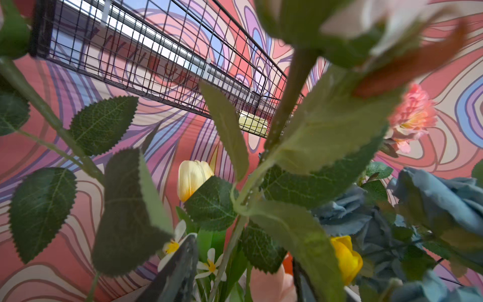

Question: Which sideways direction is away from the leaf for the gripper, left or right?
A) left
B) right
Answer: B) right

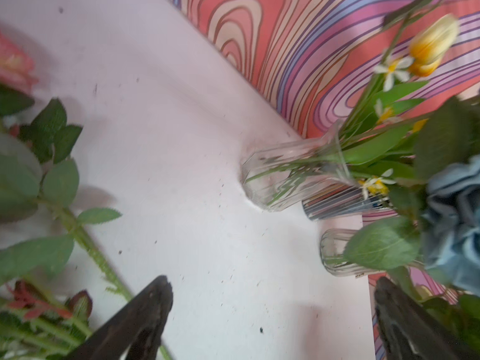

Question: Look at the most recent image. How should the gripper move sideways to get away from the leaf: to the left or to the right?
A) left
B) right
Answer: A) left

